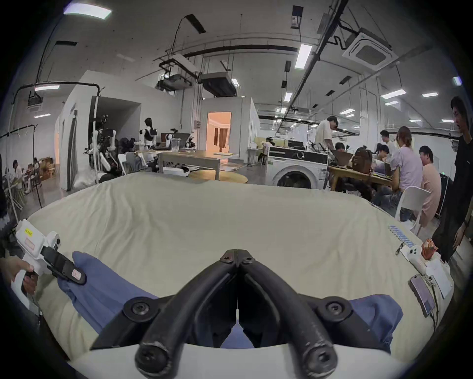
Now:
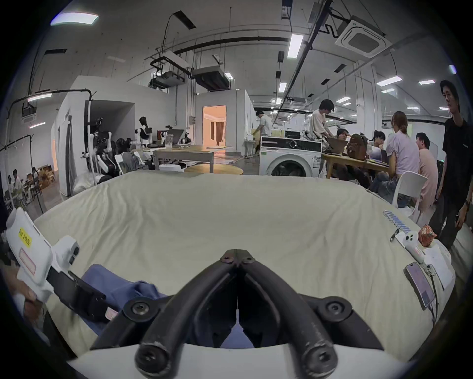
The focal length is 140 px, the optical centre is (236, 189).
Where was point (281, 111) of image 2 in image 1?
[285, 120]
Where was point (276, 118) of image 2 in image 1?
[280, 127]
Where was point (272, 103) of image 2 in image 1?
[276, 112]
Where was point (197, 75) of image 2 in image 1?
[204, 80]
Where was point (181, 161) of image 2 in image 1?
[184, 165]
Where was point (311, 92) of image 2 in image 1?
[316, 103]
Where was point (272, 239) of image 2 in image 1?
[289, 253]
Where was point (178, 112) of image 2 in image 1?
[183, 116]
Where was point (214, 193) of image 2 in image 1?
[224, 202]
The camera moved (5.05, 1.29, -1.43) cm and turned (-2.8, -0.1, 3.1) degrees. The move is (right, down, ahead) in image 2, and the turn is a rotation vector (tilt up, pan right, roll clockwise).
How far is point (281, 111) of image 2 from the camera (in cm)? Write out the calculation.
Match in image 1: (285, 120)
Lens distortion: too large to triangulate
Estimated depth ≈ 674.2 cm
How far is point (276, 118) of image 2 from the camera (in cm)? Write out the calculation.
Match in image 1: (280, 127)
Lens distortion: too large to triangulate
Estimated depth ≈ 692.6 cm
